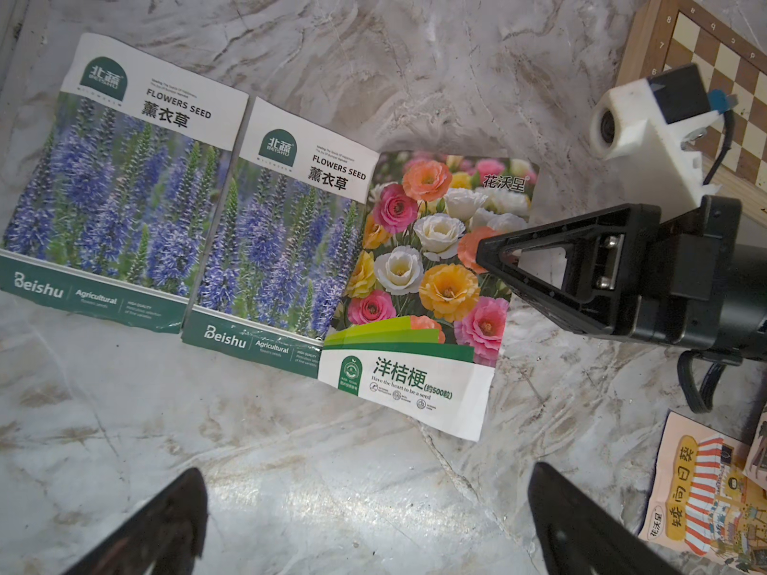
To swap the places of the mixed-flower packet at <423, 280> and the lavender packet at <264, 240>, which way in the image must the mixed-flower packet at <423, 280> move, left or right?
left

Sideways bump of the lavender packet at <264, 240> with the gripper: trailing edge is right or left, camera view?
right

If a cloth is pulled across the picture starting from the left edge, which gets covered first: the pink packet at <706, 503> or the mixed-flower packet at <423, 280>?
the mixed-flower packet

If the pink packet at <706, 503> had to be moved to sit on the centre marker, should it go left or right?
left

